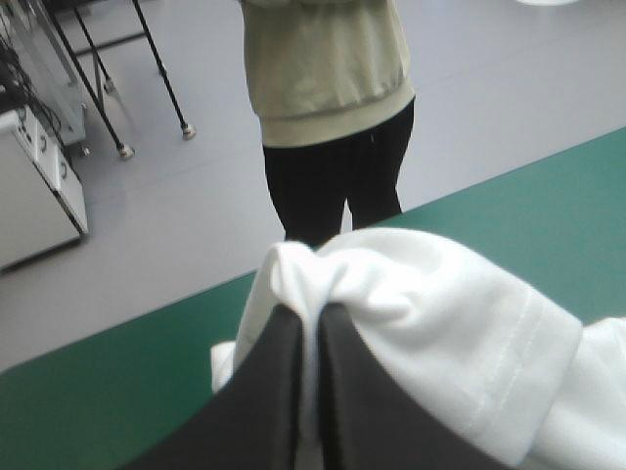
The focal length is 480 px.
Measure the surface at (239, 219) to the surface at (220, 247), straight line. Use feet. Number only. 0.5
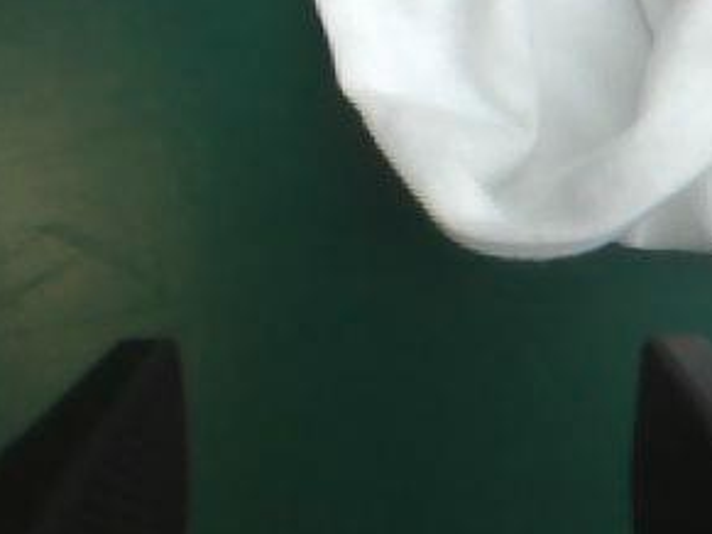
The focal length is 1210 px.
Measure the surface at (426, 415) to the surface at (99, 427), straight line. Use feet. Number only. 0.3
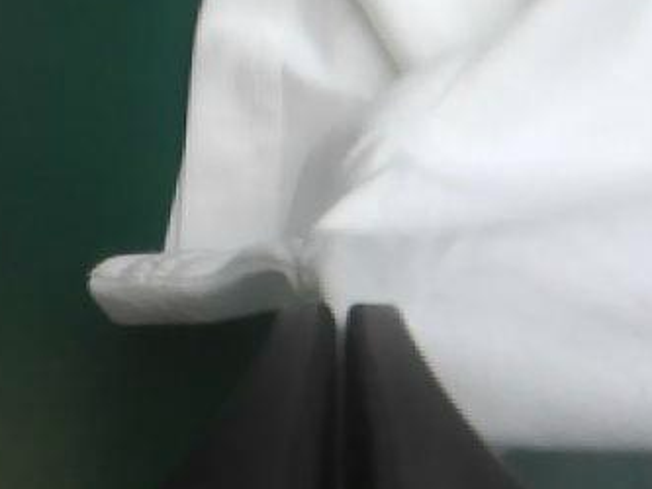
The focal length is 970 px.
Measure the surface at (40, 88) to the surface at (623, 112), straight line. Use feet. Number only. 0.4
